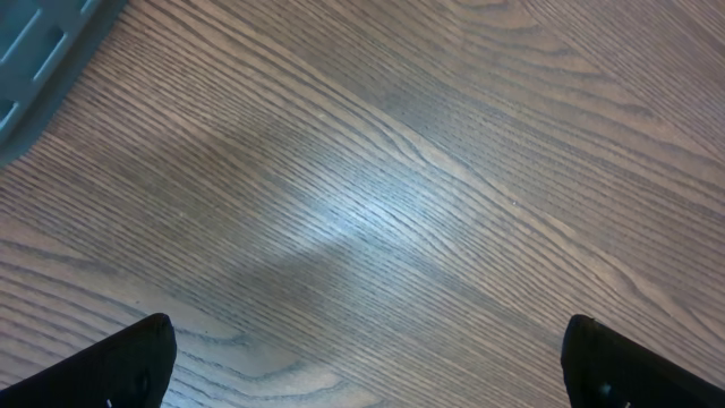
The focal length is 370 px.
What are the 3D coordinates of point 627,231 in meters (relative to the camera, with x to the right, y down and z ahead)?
(0.202, 0.021, 0.280)

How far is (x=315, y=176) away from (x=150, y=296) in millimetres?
116

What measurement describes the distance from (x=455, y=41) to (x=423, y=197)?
111 millimetres

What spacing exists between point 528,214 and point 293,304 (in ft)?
0.564

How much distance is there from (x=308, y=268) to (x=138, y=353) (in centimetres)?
14.5

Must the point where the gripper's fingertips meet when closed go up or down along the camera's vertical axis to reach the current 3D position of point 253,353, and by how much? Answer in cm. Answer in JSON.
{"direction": "down", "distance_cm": 5.4}

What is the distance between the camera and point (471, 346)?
24.8 centimetres

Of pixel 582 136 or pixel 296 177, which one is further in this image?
pixel 582 136

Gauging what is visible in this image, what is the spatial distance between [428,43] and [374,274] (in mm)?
158

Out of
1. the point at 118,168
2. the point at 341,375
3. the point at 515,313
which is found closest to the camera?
the point at 118,168

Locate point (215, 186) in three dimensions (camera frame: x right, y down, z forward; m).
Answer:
(-0.087, -0.011, 0.214)

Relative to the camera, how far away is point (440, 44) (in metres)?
0.249

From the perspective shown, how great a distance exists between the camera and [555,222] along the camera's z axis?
0.265m

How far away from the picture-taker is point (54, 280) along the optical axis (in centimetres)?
19.5

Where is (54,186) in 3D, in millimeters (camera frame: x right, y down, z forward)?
(-167, -10, 196)

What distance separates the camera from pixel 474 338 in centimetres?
24.8

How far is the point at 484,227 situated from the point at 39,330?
0.267 meters

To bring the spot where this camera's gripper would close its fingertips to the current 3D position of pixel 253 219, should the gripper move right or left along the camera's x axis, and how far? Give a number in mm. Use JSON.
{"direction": "left", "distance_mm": 65}

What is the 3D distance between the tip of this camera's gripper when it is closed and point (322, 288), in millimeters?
135

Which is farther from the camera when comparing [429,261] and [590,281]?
[590,281]

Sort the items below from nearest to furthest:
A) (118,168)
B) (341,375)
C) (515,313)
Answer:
(118,168) → (341,375) → (515,313)

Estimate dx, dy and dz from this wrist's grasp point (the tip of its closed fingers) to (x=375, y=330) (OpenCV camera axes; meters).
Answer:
(0.008, 0.046, 0.138)

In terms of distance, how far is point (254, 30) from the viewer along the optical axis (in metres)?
0.222

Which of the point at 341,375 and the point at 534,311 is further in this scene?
the point at 534,311

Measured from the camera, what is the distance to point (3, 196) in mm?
191

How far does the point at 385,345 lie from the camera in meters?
0.234

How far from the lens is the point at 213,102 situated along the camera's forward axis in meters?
0.215
